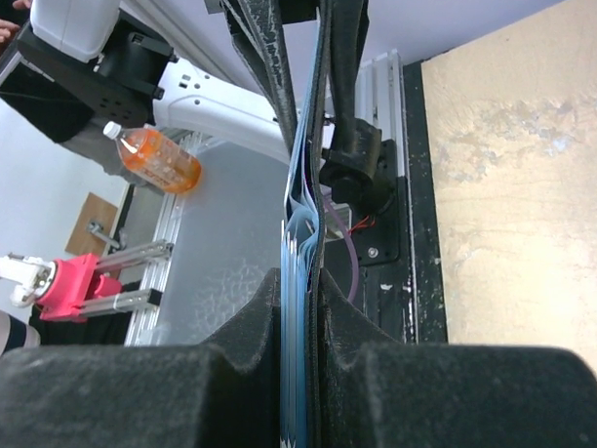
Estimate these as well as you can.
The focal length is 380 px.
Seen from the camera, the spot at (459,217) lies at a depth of 47.8 cm.
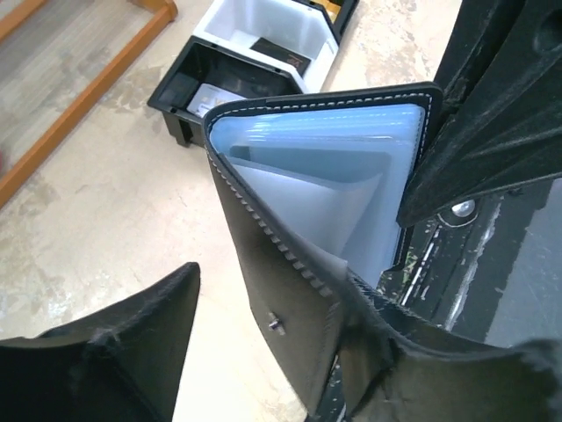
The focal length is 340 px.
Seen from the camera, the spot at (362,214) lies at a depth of 12.6 cm.
